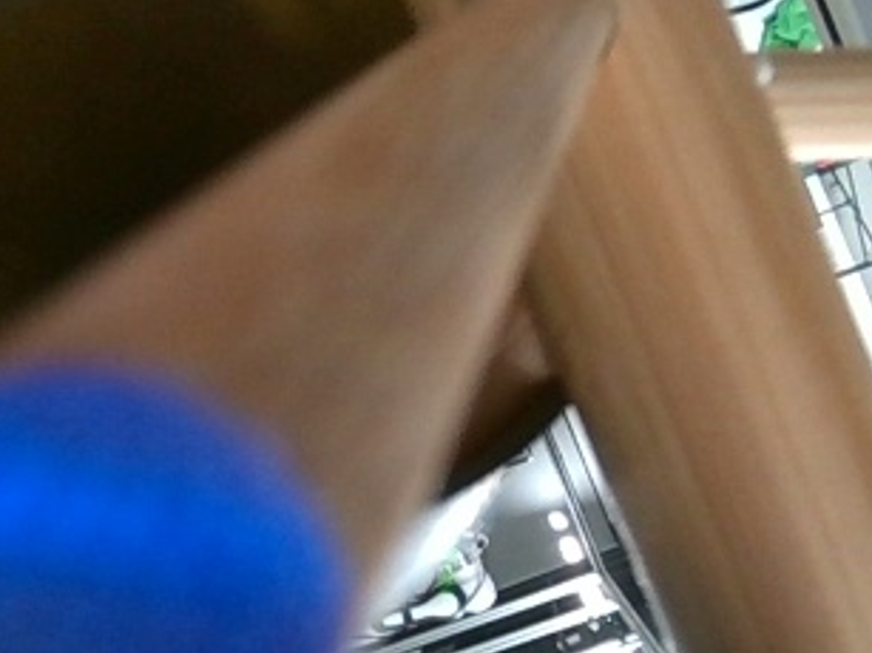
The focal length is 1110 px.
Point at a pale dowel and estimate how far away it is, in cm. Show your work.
Pixel: (697, 327)
Edges: (531, 284), (793, 175)
Apparent size = √((793 - 531)² + (284 - 175)²) = 284 px
Real size ≈ 2.2 cm
Depth = focal length × real size / apparent size = 1110 × 2.2 / 284 = 8.6 cm
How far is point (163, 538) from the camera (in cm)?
6.9
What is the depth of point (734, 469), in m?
0.08
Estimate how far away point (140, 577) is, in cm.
7.0
